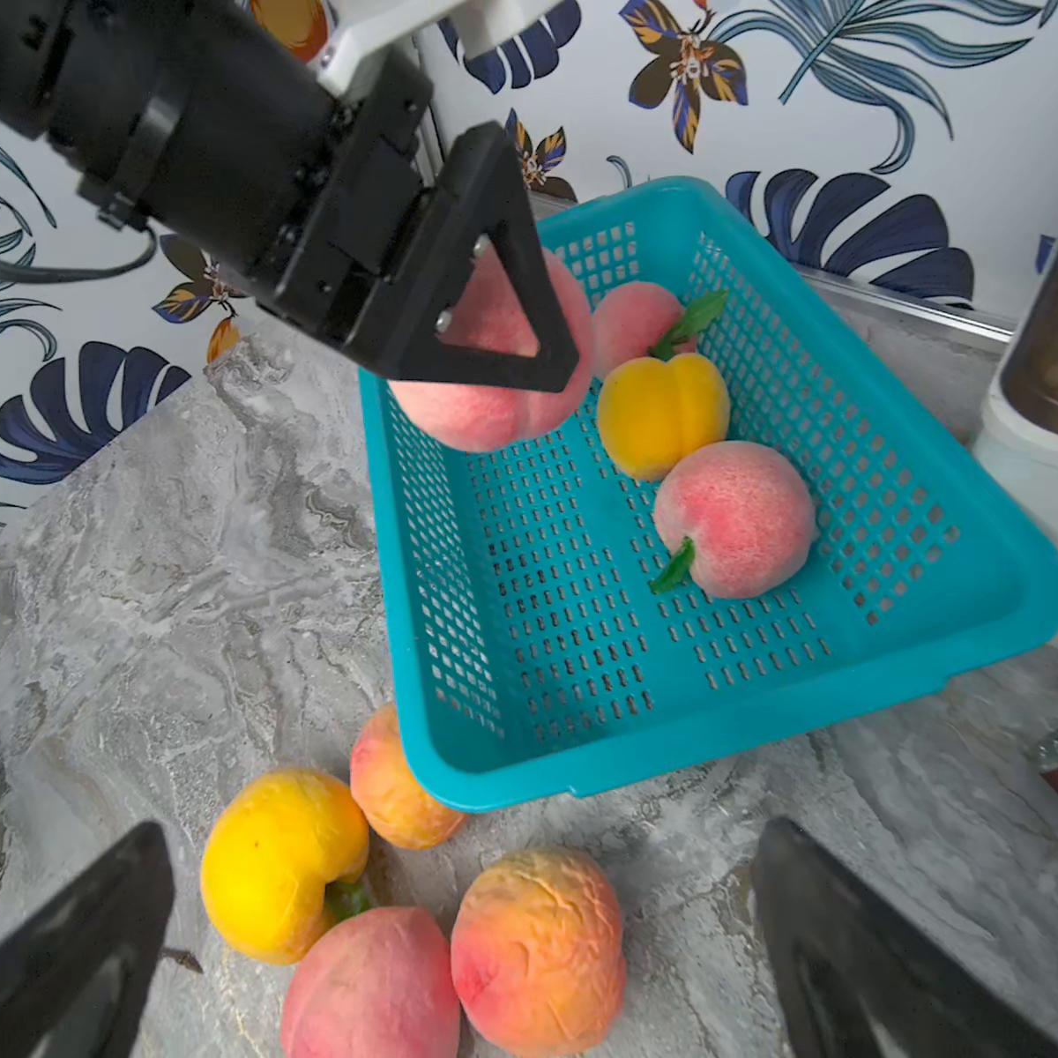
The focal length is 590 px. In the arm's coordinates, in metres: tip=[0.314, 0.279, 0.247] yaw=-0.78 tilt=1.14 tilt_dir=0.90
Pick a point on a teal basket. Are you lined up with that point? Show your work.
Teal basket: at (579, 685)
Where the gripper would land if lowered straight down: (566, 947)
Gap right in the picture ≈ 0.013 m
Gap up in the picture ≈ 0.121 m
Picture right, in the arm's axes = (cos(yaw), sin(yaw)) = (cos(-0.78), sin(-0.78)) = (0.711, -0.703)
Picture up, in the arm's axes = (-sin(yaw), cos(yaw)) = (0.703, 0.711)
Move = gap right × picture right + gap up × picture up = 0.013 × (0.711, -0.703) + 0.121 × (0.703, 0.711) = (0.094, 0.077) m
Goal = tip + move = (0.314, 0.279) + (0.094, 0.077) = (0.408, 0.356) m
Distance to move = √(0.094² + 0.077²) = 0.122 m
Lined up (within 0.02 m)? 0.122 ≥ 0.02, so no
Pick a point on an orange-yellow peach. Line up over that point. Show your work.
Orange-yellow peach: at (538, 931)
Where the gripper would land if lowered straight down: (566, 947)
Gap right in the picture ≈ -0.010 m
Gap up in the picture ≈ 0.004 m
Picture right, in the arm's axes = (cos(yaw), sin(yaw)) = (cos(-0.78), sin(-0.78)) = (0.711, -0.703)
Picture up, in the arm's axes = (-sin(yaw), cos(yaw)) = (0.703, 0.711)
Move = gap right × picture right + gap up × picture up = -0.010 × (0.711, -0.703) + 0.004 × (0.703, 0.711) = (-0.004, 0.010) m
Goal = tip + move = (0.314, 0.279) + (-0.004, 0.010) = (0.310, 0.289) m
Distance to move = √((-0.004)² + 0.010²) = 0.011 m
Lined up to begin with (within 0.02 m)? 0.011 < 0.02, so yes
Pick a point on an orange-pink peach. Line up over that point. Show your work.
Orange-pink peach: at (368, 1004)
Where the gripper would land if lowered straight down: (566, 947)
Gap right in the picture ≈ -0.076 m
Gap up in the picture ≈ -0.017 m
Picture right, in the arm's axes = (cos(yaw), sin(yaw)) = (cos(-0.78), sin(-0.78)) = (0.711, -0.703)
Picture up, in the arm's axes = (-sin(yaw), cos(yaw)) = (0.703, 0.711)
Move = gap right × picture right + gap up × picture up = -0.076 × (0.711, -0.703) + (-0.017) × (0.703, 0.711) = (-0.066, 0.041) m
Goal = tip + move = (0.314, 0.279) + (-0.066, 0.041) = (0.248, 0.320) m
Distance to move = √((-0.066)² + 0.041²) = 0.078 m
Lined up to begin with (within 0.02 m)? 0.078 ≥ 0.02, so no
